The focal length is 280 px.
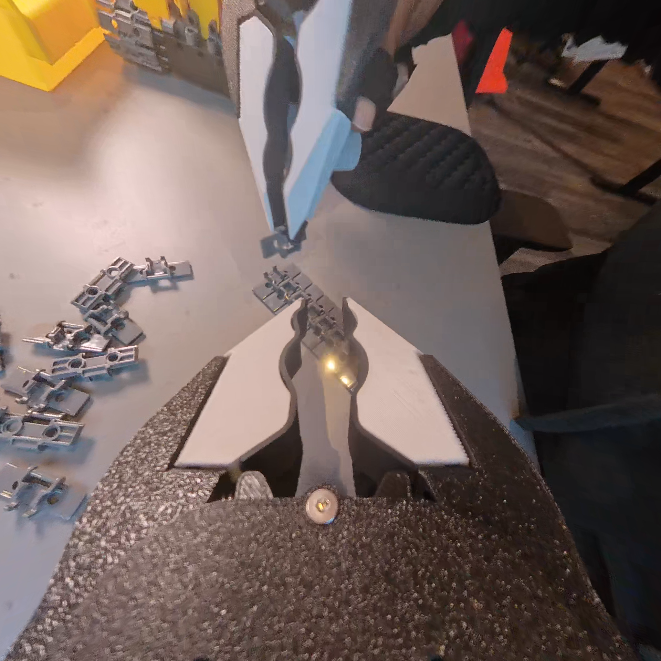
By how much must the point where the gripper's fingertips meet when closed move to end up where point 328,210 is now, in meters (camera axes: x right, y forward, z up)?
(-0.002, 0.088, 0.090)

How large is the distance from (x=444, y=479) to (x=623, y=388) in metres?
0.175

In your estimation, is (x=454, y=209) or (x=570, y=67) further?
(x=570, y=67)

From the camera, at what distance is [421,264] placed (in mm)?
243

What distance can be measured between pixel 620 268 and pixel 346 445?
0.215m

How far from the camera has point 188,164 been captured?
22.2 centimetres

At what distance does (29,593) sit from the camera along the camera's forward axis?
0.382ft

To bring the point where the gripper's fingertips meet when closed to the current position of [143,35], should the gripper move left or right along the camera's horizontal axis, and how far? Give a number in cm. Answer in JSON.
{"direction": "left", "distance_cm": 14.8}

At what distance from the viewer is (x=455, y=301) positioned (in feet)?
0.776

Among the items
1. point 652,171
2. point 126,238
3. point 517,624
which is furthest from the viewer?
point 652,171

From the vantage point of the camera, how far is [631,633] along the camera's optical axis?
0.145 metres

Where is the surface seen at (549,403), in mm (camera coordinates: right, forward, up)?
(158, 200, -52)

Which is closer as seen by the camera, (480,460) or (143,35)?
(480,460)

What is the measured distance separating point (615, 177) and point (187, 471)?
3078 millimetres

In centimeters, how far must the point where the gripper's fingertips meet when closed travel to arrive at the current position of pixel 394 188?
15.3

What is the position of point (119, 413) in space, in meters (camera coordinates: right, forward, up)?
(-0.113, 0.148, -0.045)

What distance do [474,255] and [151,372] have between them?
27.9 centimetres

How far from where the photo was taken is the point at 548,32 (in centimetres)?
21.4

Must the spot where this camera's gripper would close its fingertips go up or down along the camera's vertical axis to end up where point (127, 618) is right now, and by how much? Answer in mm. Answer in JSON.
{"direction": "down", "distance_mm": 55}

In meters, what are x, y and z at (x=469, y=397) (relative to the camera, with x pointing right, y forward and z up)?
(0.040, 0.081, -0.019)

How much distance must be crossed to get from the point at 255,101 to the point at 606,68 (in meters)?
4.726

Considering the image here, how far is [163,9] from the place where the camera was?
0.677 ft

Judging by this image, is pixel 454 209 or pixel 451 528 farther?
pixel 454 209

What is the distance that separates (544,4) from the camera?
0.192 m

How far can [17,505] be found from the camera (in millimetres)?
122

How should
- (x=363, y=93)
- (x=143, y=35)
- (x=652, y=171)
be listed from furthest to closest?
(x=652, y=171) → (x=143, y=35) → (x=363, y=93)

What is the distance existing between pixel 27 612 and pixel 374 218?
0.305 m
